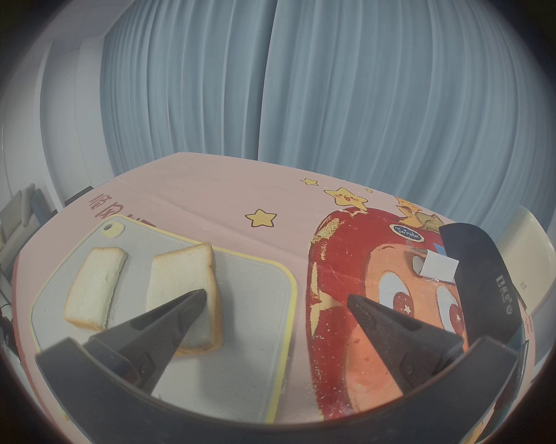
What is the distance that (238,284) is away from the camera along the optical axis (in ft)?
0.349

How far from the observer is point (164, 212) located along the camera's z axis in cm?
16.8

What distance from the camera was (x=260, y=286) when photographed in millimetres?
108

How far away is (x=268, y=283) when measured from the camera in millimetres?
110

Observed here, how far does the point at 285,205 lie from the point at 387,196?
0.254m

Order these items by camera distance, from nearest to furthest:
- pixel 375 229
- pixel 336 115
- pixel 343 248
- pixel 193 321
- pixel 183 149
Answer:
pixel 193 321 → pixel 343 248 → pixel 375 229 → pixel 336 115 → pixel 183 149

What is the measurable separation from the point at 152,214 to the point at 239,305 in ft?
0.542

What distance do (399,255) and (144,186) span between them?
0.418m

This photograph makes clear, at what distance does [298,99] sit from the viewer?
24.47 inches

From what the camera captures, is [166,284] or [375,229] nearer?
[166,284]

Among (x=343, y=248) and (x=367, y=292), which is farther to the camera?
(x=343, y=248)

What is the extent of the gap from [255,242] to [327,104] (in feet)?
2.756

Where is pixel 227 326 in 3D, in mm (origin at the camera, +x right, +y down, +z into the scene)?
(-32, 66, 81)

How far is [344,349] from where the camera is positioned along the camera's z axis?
76 mm

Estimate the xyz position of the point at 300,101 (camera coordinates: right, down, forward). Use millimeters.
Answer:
(115, -603, 623)

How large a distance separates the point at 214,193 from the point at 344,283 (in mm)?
206

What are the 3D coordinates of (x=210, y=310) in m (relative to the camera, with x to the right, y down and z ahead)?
(-0.043, 0.057, 0.083)

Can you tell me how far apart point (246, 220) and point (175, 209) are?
98 mm

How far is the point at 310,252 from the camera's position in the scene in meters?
0.143

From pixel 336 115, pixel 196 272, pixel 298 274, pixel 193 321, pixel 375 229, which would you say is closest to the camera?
pixel 193 321

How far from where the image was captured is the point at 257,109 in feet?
2.317

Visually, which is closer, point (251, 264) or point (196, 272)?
point (196, 272)

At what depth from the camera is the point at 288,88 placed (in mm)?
613
